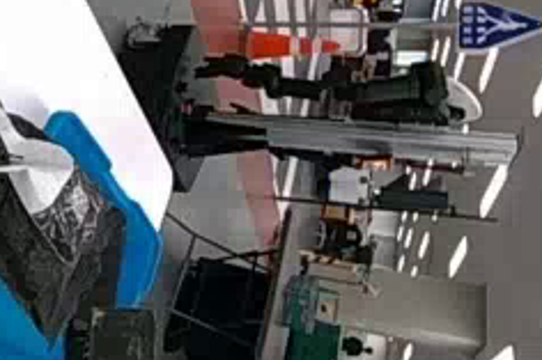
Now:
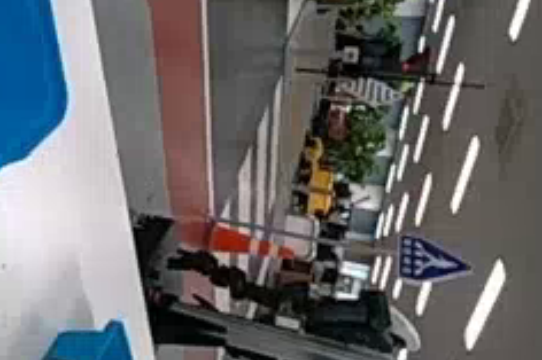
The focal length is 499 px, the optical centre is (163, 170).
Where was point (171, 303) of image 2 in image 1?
[206, 114]
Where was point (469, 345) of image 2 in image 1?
[537, 111]
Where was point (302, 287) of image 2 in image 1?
[343, 72]
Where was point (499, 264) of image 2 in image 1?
out of view
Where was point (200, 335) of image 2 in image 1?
[240, 141]
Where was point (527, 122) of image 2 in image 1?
out of view
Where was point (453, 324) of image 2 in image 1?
[521, 95]
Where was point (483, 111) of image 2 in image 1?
out of view
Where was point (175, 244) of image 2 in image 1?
[202, 53]
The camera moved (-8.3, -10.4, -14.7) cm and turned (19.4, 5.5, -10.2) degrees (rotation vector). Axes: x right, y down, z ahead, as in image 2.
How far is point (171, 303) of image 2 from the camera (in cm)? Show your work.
Same point in image 1: (206, 114)
Lens distortion: small
With the camera's turn undone = (206, 114) rotated by (-19.4, -5.5, 10.2) degrees = (152, 289)
Parallax in x = 152 - 171 = -19 px
Pixels from centre = 152 - 163 = -11 px
Depth = (focal length * move right - pixels from centre * move ahead) / parallax = (499 * (-8.3) - (-11) * (-14.7)) / (-19) = (-4141.7 - 161.7) / (-19) = -4303.4 / (-19) = 226.5 cm
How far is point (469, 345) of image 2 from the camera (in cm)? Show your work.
Same point in image 1: (537, 111)
Lens distortion: small
With the camera's turn undone = (537, 111) rotated by (-19.4, -5.5, 10.2) degrees = (469, 342)
Parallax in y = 342 - 345 = -3 px, too small to triangulate
Depth by eye: about 553.5 cm
